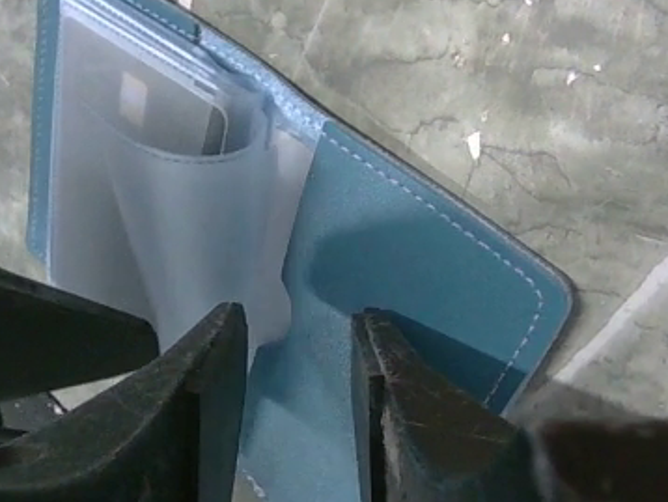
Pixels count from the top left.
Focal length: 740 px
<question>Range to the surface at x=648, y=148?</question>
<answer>10.7 cm.</answer>
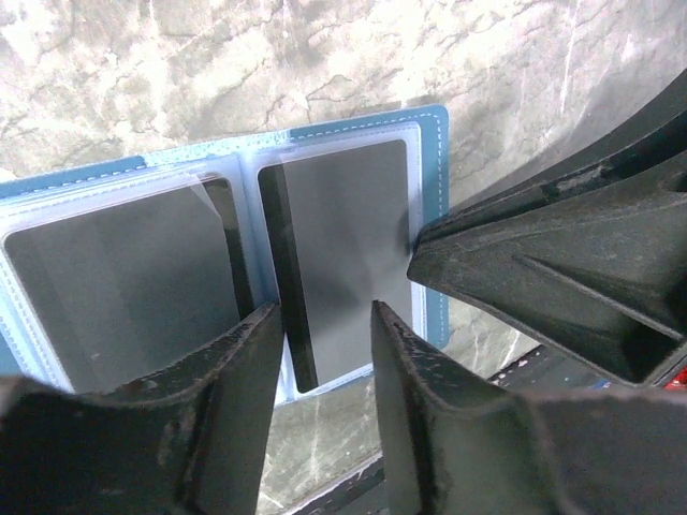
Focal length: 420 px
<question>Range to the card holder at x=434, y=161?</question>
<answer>15.4 cm.</answer>
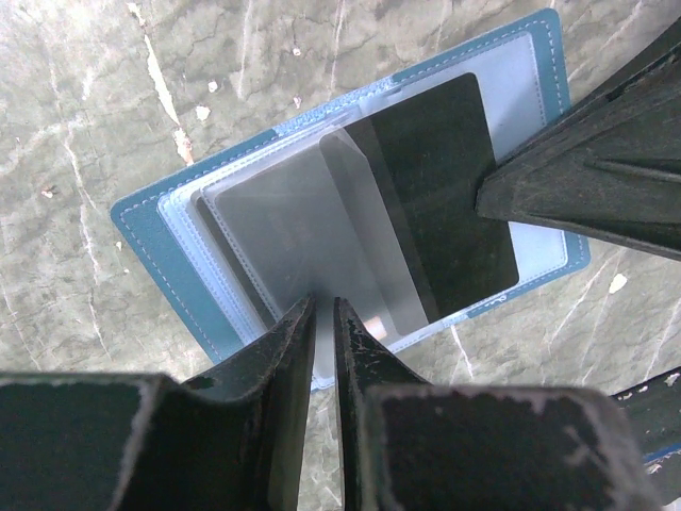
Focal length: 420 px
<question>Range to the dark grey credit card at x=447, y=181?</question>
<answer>14.6 cm.</answer>
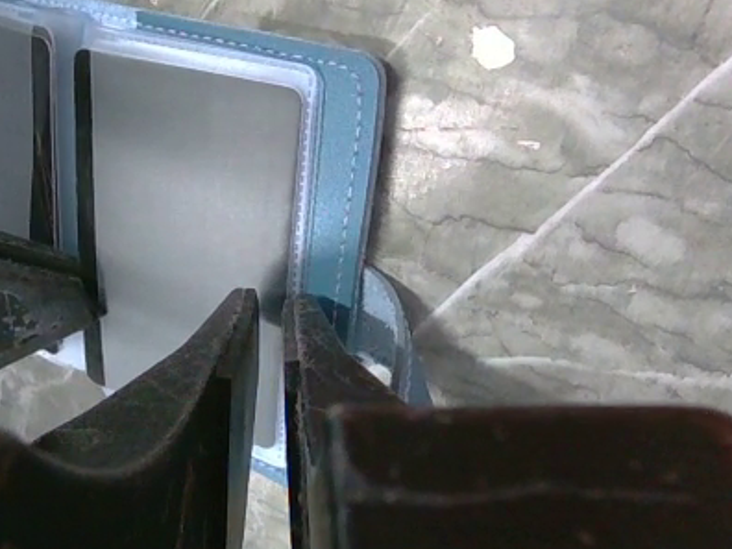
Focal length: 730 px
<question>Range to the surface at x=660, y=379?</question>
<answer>12.7 cm.</answer>
